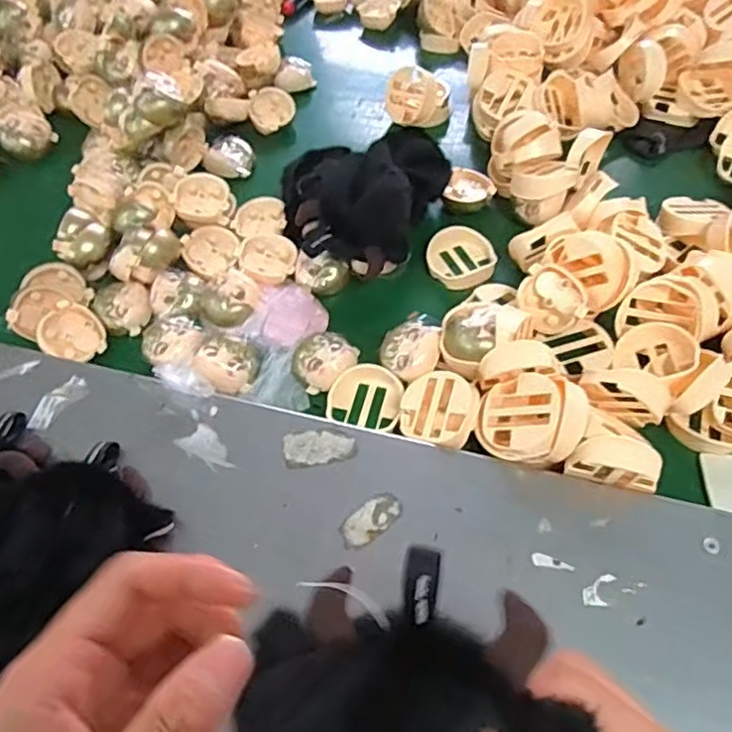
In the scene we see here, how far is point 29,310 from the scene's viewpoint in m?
0.479

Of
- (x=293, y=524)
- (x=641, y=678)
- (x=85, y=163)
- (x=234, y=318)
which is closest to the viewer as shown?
(x=641, y=678)

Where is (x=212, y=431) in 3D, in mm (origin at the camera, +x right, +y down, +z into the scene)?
(-105, 45, 425)

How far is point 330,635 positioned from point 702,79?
0.644 m

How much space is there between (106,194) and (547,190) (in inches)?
15.04

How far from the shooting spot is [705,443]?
421 mm

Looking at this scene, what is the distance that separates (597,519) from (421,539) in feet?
0.363

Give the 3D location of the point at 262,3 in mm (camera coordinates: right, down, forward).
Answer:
(-123, -430, 733)

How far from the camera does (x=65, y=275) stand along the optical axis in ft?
1.649

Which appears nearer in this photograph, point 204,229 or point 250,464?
point 250,464

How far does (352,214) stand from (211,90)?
259 mm

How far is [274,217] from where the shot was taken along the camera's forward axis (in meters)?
0.555

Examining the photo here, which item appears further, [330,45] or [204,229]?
[330,45]

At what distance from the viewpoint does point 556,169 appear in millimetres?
522

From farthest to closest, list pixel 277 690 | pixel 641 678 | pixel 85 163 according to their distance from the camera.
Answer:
pixel 85 163 → pixel 641 678 → pixel 277 690

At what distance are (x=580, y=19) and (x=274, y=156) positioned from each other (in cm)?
33.8

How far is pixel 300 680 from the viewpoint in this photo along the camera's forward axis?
0.205 meters

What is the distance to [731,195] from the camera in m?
0.574

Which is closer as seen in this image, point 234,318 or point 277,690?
point 277,690

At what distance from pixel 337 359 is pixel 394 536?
0.140 metres

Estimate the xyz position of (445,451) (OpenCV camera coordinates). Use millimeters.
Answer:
(53, 57, 413)

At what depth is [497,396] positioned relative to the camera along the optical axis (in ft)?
1.390

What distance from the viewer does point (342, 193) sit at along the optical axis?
19.05 inches
